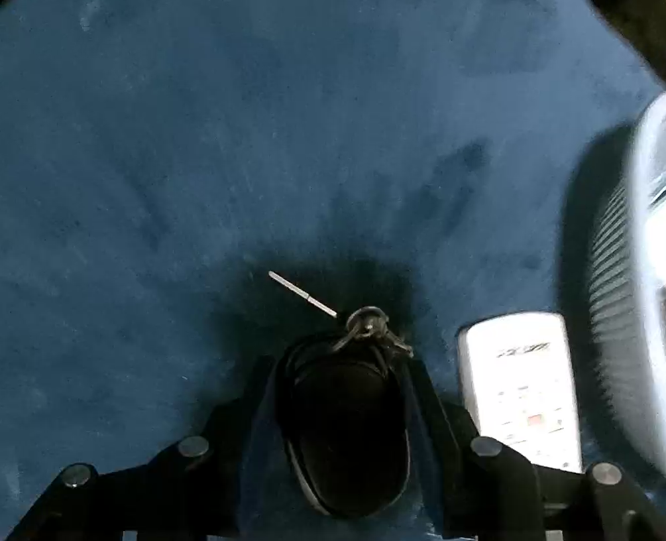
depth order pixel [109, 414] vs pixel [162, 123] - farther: pixel [162, 123]
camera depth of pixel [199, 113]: 19 centimeters
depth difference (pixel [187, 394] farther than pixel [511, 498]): 10 centimeters
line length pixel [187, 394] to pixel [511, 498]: 14 centimeters
